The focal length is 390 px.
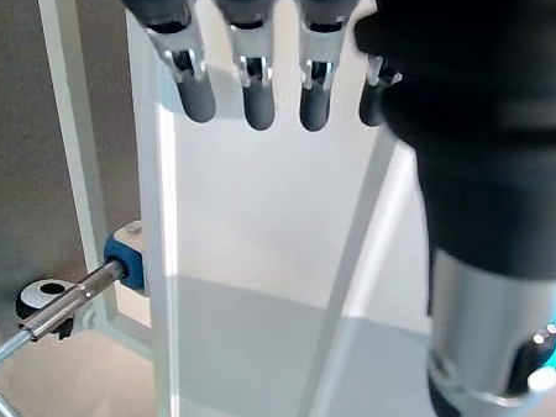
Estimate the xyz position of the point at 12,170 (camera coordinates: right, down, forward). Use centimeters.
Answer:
(-39.8, -5.4, 62.0)

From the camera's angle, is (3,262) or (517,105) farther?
(3,262)

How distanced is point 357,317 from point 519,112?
153 mm

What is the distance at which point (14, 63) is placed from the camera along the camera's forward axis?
588 mm

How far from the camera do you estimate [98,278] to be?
0.337m

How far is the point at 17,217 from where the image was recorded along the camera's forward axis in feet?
2.110

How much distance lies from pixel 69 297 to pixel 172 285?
0.108m

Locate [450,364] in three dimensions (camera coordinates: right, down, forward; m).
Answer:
(0.034, 0.031, 0.071)

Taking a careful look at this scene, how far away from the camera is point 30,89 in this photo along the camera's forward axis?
613 millimetres

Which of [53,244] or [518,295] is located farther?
[53,244]

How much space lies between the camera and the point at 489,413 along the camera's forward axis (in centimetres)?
7.2

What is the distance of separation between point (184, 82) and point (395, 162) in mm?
85

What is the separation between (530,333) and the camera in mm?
61

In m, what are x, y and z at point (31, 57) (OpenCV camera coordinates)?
(-0.350, -0.213, 0.604)

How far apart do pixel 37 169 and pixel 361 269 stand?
63.8 cm

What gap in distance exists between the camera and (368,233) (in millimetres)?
167

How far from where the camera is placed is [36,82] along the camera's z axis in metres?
0.617

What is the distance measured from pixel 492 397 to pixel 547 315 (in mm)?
22

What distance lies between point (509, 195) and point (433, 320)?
3.3 centimetres

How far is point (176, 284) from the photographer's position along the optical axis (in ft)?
0.825
